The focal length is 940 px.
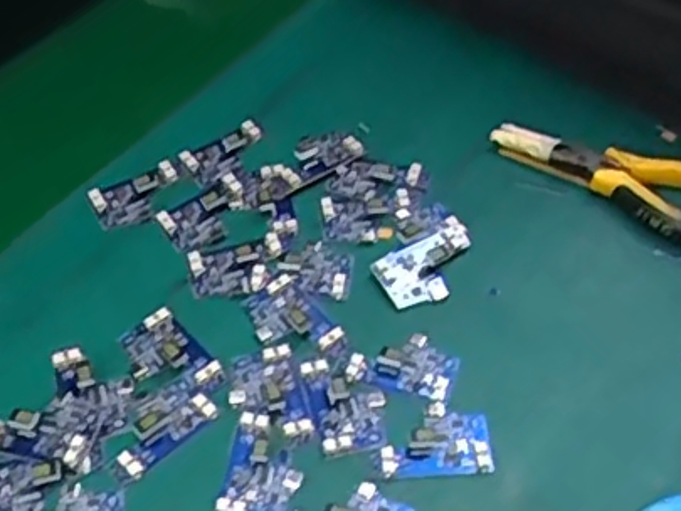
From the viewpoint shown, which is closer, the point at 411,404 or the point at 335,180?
the point at 411,404

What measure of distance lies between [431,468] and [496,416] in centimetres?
4.4

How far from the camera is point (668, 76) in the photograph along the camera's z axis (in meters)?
0.578

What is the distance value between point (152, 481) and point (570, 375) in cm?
21.8

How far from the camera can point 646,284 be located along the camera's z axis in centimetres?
52.3

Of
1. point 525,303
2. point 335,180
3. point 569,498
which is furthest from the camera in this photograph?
point 335,180

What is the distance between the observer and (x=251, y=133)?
1.947 feet

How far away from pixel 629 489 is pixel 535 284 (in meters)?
0.125

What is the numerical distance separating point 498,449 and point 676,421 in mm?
94

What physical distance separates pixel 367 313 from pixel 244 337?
0.068 metres

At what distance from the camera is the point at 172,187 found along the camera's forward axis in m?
0.570

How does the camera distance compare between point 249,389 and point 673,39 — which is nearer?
point 249,389

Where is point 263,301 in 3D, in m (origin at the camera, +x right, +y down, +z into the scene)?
(-0.042, 0.025, 0.515)

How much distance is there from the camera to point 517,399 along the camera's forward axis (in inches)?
18.73

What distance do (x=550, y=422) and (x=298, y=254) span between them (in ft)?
0.545

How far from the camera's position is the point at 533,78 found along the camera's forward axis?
635 mm

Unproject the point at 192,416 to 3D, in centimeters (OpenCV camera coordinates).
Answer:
(-7.4, 8.0, 47.0)

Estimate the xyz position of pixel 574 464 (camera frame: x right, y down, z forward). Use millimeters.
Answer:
(114, 102, 456)

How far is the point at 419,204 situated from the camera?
564mm

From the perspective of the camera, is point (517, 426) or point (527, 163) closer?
point (517, 426)

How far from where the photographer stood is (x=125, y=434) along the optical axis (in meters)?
0.462

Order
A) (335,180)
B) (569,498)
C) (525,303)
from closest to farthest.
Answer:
1. (569,498)
2. (525,303)
3. (335,180)

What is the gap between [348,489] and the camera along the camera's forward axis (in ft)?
1.458
